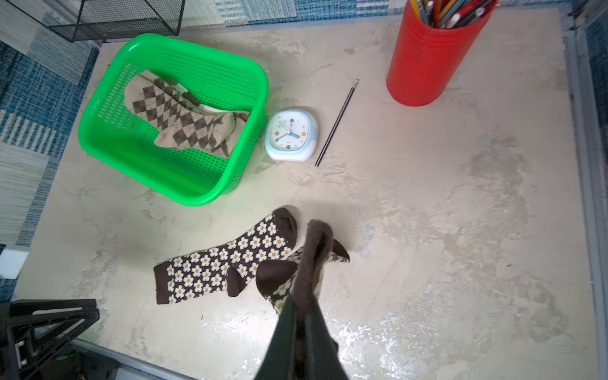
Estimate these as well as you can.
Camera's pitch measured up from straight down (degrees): 17 degrees
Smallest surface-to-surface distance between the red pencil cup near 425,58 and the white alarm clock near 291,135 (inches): 5.8 inches
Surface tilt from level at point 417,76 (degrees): 88 degrees
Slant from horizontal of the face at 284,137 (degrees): 2 degrees
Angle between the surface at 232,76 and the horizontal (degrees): 79 degrees
